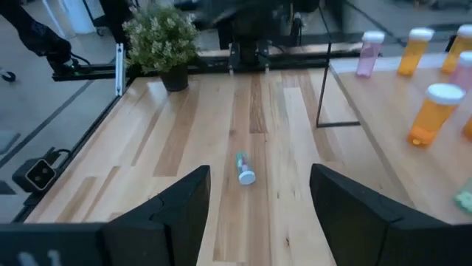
Prompt: Looking at the frame, which way is the white cap @ (446, 94) from the pink bottle @ (372, 38), up or down?
Response: Down

Prompt: Against the pink bottle @ (372, 38) as a reference, what is the depth of the white cap @ (446, 94) relative to the camera? Answer farther or closer.
Response: Closer

Prompt: If we moved the pink bottle @ (372, 38) instead of the camera, which way sideways would it need to go to be horizontally centred in the photo?
Response: Left

Prompt: If I nudge the gripper to the left, will it move toward the white cap @ (446, 94)?
Response: Nope

